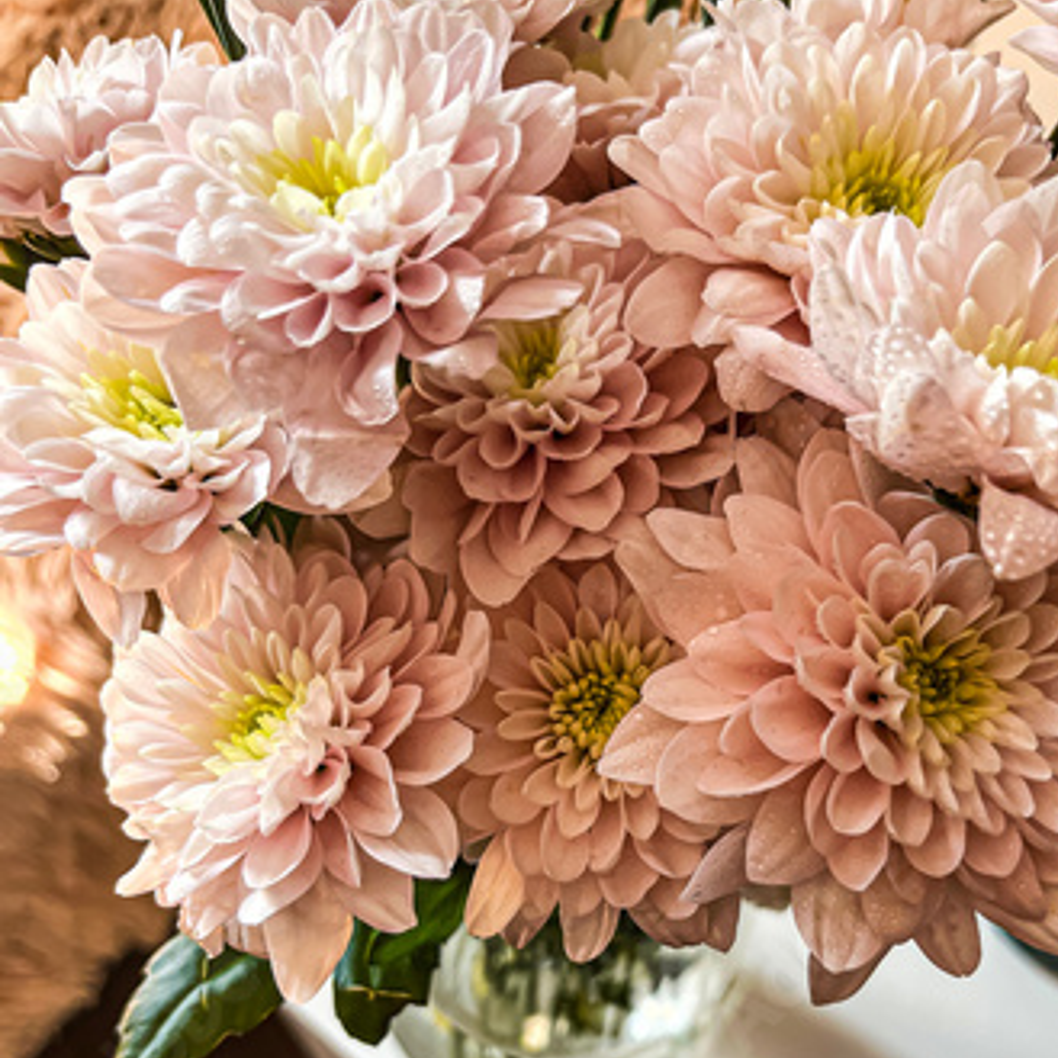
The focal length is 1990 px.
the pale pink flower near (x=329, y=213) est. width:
7.3 cm
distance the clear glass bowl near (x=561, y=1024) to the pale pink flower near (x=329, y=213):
29.1 cm
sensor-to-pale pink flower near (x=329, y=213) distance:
36.3 cm
